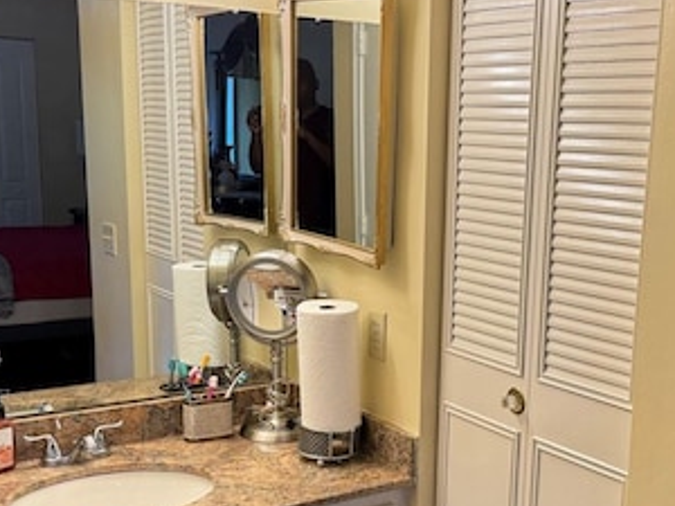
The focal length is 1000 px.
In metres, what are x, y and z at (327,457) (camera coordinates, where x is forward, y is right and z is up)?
(2.30, -0.02, -0.48)

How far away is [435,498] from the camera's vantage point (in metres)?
2.29

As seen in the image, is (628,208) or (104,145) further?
(104,145)

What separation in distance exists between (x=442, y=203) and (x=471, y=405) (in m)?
0.45

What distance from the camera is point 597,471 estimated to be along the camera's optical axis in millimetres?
1861

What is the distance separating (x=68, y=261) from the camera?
2.40 metres

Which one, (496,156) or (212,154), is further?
(212,154)

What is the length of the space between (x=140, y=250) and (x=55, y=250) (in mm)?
207

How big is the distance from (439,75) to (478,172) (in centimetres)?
23

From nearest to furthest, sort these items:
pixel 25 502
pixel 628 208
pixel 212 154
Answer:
pixel 628 208, pixel 25 502, pixel 212 154

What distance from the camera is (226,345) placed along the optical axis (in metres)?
2.60

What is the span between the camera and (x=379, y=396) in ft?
7.87

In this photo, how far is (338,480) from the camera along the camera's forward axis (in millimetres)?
2226

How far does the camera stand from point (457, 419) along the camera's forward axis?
7.27ft

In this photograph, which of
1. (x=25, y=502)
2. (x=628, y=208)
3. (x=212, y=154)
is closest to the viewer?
(x=628, y=208)

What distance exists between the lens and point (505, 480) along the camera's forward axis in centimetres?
208

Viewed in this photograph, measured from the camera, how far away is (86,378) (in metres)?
2.42

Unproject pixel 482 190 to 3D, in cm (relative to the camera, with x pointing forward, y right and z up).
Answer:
(210, 31, 13)

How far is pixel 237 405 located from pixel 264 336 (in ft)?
0.67

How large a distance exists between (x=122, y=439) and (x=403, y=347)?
0.72 metres

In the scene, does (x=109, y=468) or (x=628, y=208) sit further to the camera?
(x=109, y=468)

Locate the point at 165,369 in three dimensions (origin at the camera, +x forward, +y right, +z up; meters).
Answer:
(2.53, -0.43, -0.30)

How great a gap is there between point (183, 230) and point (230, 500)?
0.75 meters
